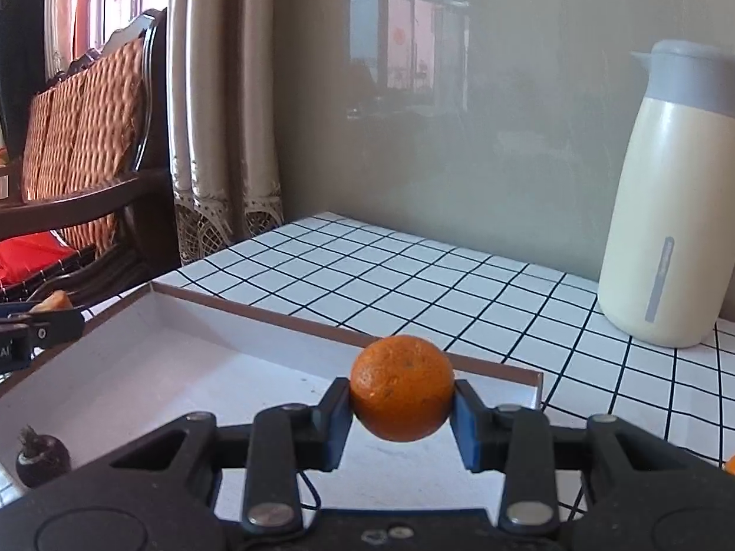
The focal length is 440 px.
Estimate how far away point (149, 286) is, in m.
0.35
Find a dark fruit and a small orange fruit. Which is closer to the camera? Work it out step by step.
Dark fruit: at (44, 455), depth ≈ 18.6 cm
Small orange fruit: at (401, 378), depth ≈ 12.7 cm
Comparison: 12.7 < 18.6
Closer: small orange fruit
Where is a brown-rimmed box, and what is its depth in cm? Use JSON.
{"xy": [165, 353], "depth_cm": 32.6}
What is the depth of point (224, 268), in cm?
48.7
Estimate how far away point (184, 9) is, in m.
0.53
